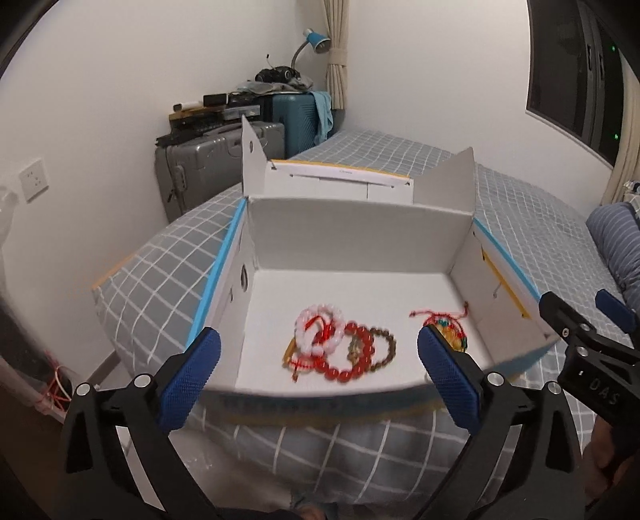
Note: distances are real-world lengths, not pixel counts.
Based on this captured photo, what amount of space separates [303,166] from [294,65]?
1.010m

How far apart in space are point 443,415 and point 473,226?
0.883ft

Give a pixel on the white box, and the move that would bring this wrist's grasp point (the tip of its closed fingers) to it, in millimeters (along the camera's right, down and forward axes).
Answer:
[343,224], offset (33, -85, 189)

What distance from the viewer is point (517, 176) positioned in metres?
0.915

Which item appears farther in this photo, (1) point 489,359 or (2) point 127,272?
(2) point 127,272

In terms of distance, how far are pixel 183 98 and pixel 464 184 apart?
911 millimetres

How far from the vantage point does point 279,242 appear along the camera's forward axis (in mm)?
331

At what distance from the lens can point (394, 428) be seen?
0.653 feet

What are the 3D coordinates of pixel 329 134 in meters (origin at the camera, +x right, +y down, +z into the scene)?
(0.062, -0.717, 1.239)

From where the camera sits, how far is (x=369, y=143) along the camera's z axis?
1.042 meters

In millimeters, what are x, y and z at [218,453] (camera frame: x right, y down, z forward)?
(-113, 215, 198)

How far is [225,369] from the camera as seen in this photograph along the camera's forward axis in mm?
203

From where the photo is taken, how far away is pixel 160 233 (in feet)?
1.406

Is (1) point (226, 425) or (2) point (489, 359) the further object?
(2) point (489, 359)

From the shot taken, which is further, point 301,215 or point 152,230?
point 152,230

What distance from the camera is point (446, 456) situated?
0.541 feet

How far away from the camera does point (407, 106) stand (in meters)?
1.015

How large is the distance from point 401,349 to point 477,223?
0.709ft
